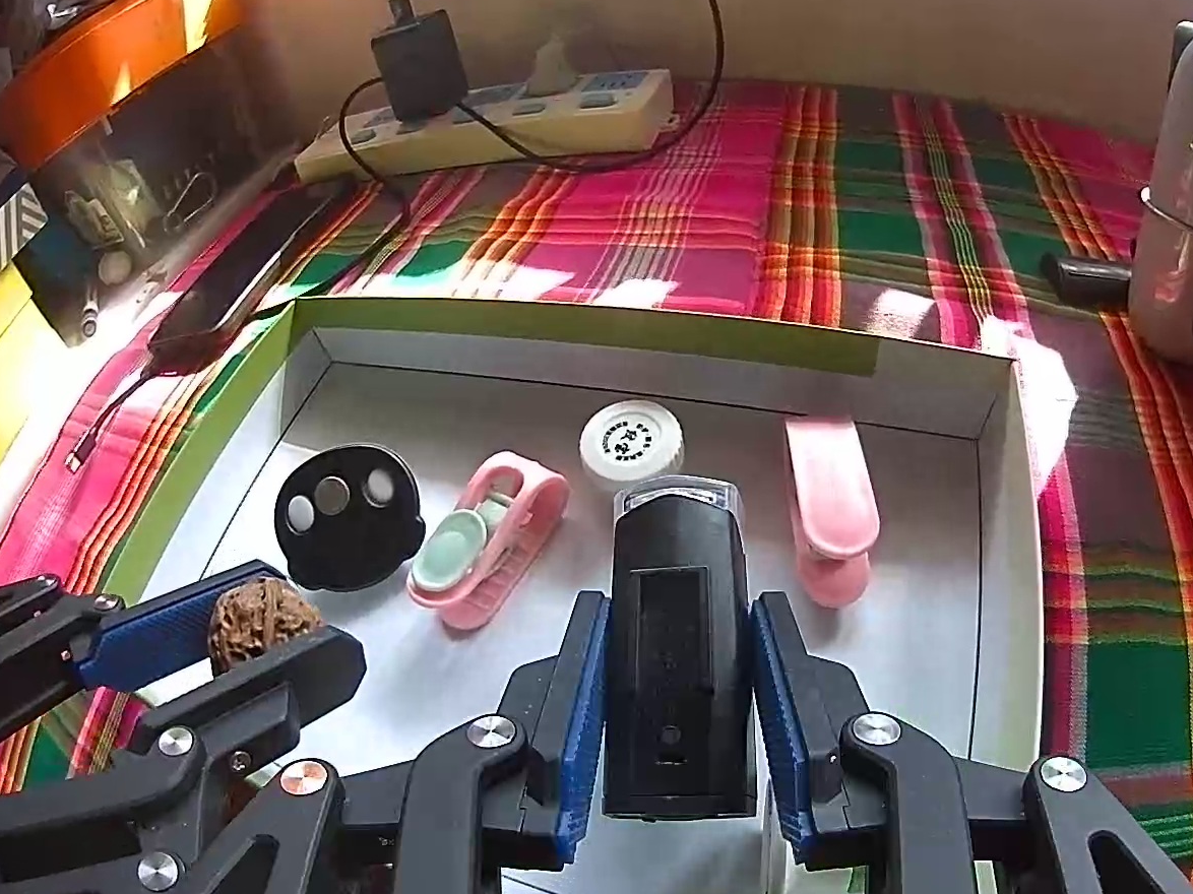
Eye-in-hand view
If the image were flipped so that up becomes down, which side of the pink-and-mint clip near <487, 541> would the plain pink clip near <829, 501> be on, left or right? Right.
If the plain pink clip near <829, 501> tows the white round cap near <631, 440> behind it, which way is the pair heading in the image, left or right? Right.
